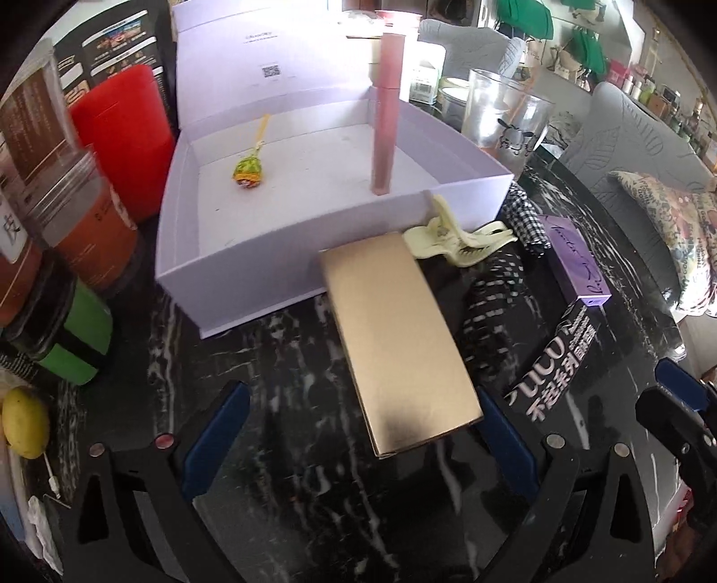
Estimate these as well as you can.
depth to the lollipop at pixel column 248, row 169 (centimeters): 19.9
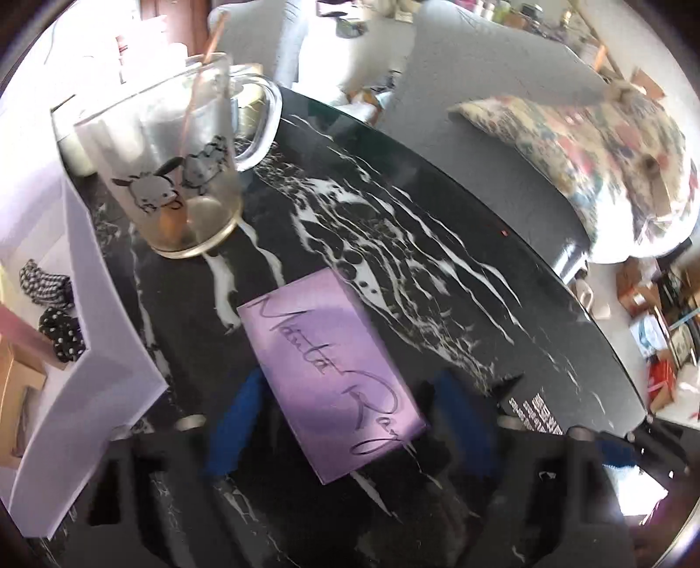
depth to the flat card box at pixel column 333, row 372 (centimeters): 10.7
